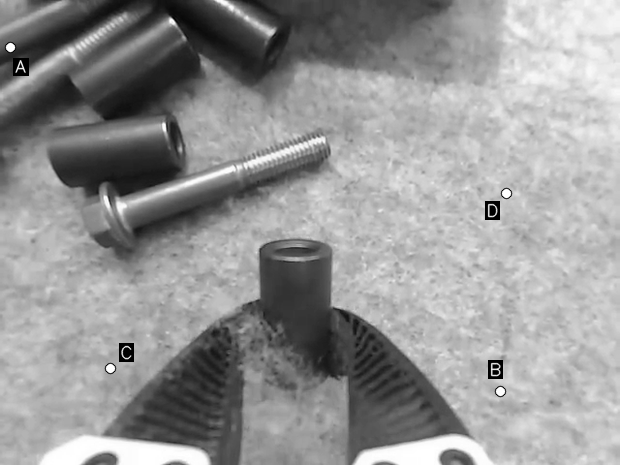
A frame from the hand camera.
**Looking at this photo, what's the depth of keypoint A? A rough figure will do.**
0.13 m.

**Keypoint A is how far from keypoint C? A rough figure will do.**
0.10 m.

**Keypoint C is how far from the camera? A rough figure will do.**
0.14 m.

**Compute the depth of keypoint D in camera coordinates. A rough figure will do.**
0.14 m.

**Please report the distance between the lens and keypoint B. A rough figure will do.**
0.14 m.

